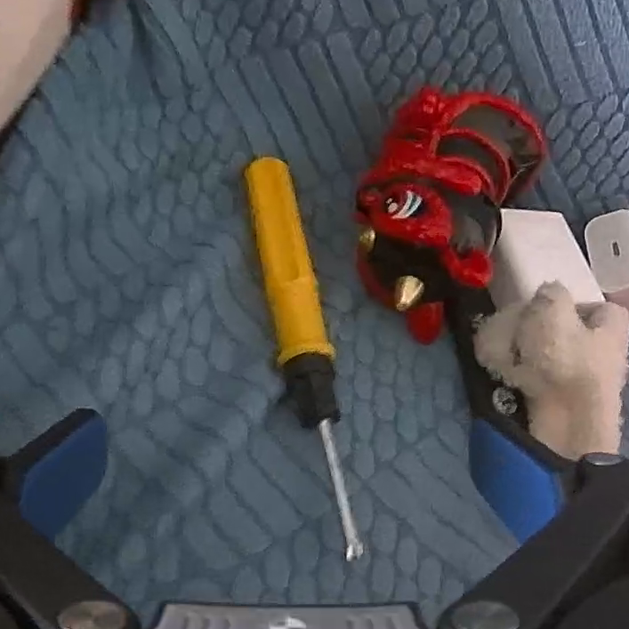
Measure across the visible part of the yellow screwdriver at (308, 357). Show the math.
Physical size ≈ 2.1 cm
Opposite edges: (276, 364), (335, 353)
Size in pixels = √((335 - 276)² + (364 - 353)²) = 60 px
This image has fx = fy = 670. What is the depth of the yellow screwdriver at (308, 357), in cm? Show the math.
Depth = focal length × physical size / size in pixels = 670 × 2.1 / 60 = 23.4 cm
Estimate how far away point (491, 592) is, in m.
0.065
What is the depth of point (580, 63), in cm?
26.0
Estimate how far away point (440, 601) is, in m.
0.207
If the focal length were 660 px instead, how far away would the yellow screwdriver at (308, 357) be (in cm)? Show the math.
Depth = focal length × physical size / size in pixels = 660 × 2.1 / 60 = 23.1 cm
